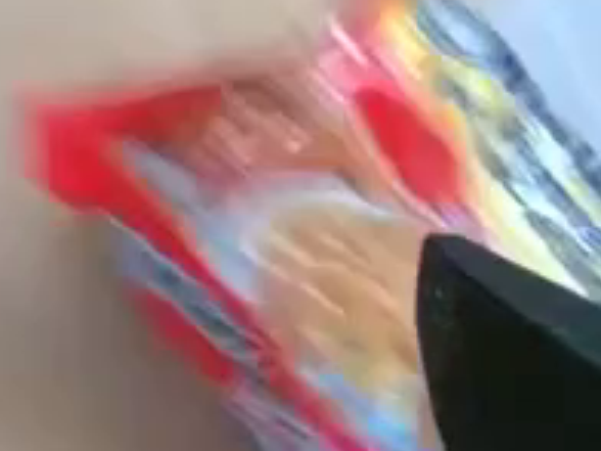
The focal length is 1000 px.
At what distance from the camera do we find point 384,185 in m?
0.198

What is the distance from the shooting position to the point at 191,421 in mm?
213

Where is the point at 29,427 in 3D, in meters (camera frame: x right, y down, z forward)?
(-0.053, 0.040, 0.194)

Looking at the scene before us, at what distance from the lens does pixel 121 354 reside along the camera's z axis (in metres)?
0.212

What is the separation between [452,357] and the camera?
10.4 centimetres

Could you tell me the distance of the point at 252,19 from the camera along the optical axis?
27.8cm

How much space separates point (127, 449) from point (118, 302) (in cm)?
3.2

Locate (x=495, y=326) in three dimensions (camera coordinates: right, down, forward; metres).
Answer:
(0.017, 0.009, 0.097)

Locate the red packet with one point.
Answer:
(323, 253)

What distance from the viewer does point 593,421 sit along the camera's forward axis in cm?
8.4

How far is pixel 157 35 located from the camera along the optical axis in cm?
25.8

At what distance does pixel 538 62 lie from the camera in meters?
0.329
